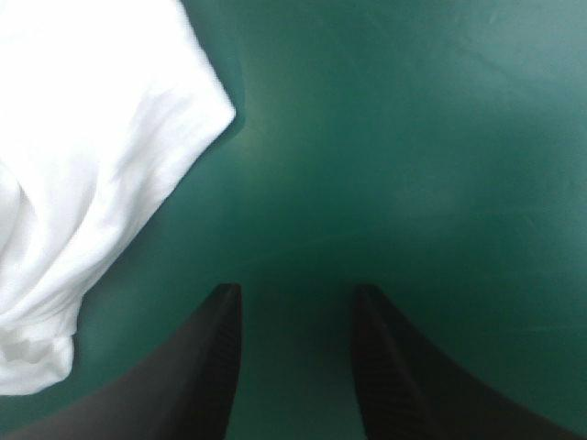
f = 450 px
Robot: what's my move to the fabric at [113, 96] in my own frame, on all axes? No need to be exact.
5 cm to the left, 6 cm up, 1 cm forward
